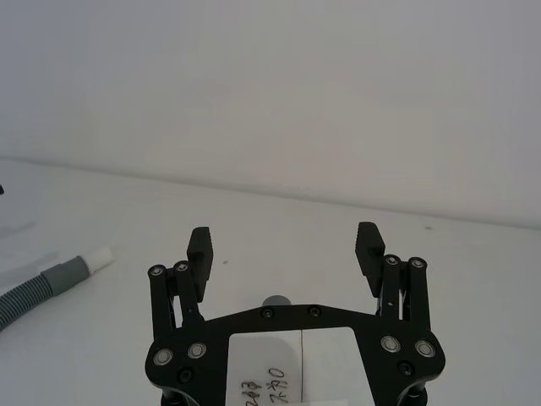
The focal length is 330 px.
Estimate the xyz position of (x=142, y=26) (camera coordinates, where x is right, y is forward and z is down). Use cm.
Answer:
(-15.8, 40.1, -21.5)

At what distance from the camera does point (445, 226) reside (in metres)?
0.446

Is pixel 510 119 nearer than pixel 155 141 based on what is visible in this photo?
Yes

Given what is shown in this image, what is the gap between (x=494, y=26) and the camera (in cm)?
34.3

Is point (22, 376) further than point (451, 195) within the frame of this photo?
No

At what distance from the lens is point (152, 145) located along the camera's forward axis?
0.492 m

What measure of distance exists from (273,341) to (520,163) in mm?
449

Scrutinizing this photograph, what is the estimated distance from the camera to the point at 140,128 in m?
0.479

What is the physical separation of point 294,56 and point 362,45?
0.077 meters

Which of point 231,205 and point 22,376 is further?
point 231,205

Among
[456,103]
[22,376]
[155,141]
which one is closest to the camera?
[22,376]

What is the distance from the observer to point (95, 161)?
0.525 metres

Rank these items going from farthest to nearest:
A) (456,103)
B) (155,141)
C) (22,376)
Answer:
1. (155,141)
2. (456,103)
3. (22,376)

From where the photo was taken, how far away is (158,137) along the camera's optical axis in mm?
482

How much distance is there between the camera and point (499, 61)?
0.359 meters

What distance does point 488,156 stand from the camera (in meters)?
0.417

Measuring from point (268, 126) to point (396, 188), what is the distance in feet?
0.645

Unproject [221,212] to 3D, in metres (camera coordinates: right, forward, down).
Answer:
(-0.069, 0.448, 0.013)

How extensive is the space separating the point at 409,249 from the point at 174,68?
1.219ft

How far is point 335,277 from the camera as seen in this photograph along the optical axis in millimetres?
360

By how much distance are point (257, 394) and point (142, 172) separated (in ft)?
1.581

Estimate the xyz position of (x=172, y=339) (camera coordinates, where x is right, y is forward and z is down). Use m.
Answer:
(-0.034, 0.112, 0.046)

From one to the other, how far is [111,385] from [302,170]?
332 mm
